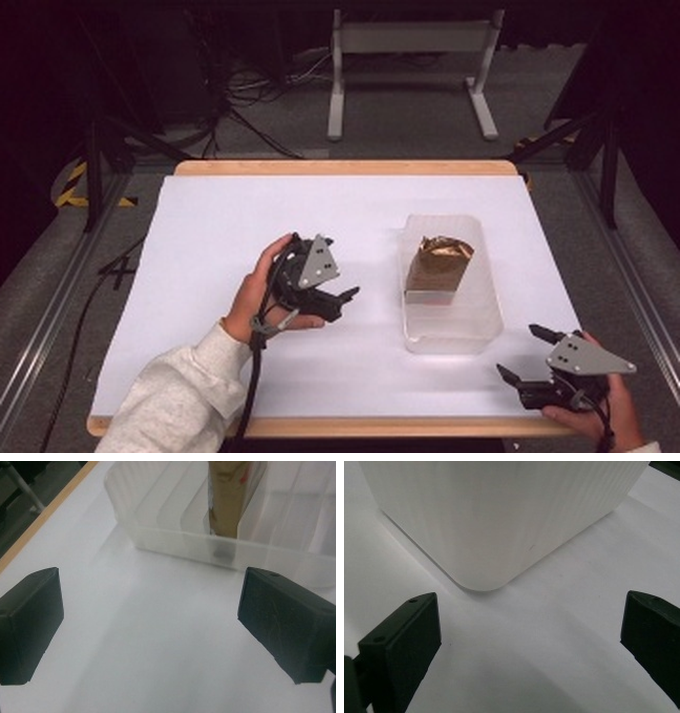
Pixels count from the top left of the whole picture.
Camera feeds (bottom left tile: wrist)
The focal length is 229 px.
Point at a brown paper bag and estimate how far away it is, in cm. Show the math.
Position in the image: (228, 497)
Edge pixels: (209, 499), (244, 499)
Span in pixels = 244 − 209 = 35 px
Actual span ≈ 2.6 cm
Depth = focal length × actual span ÷ span in pixels = 229 × 2.6 ÷ 35 = 17.0 cm
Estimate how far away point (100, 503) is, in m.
0.394
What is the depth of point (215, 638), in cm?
20.4
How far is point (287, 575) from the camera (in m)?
0.197
